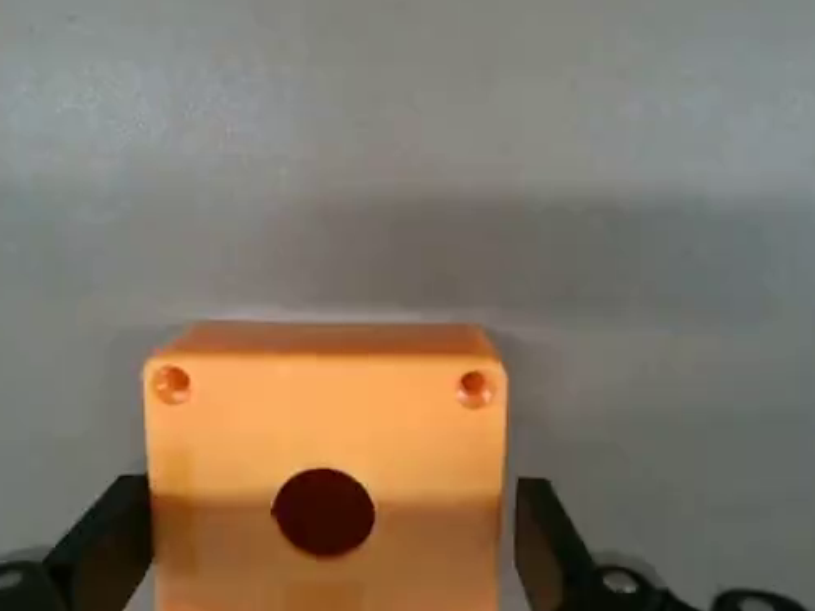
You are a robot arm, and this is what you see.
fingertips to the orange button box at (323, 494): 20 millimetres
